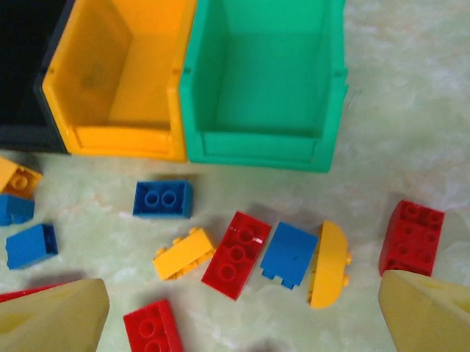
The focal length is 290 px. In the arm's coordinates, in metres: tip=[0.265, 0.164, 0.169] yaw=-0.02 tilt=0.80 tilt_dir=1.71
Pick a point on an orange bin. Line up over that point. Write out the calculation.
Orange bin: at (111, 81)
Spot straight below the gripper: (273, 284)
Error right in the picture ≈ -0.160 m
Error up in the picture ≈ 0.210 m
Picture right, in the arm's axes = (cos(yaw), sin(yaw)) = (cos(-0.02), sin(-0.02)) = (1.000, -0.020)
Picture up, in the arm's axes = (-sin(yaw), cos(yaw)) = (0.020, 1.000)
Move = error right × picture right + error up × picture up = -0.160 × (1.000, -0.020) + 0.210 × (0.020, 1.000) = (-0.156, 0.213) m
New position = tip + move = (0.265, 0.164) + (-0.156, 0.213) = (0.109, 0.377) m
Distance to move = √((-0.156)² + 0.213²) = 0.264 m
Lined up to begin with (within 0.02 m)? 0.264 ≥ 0.02, so no
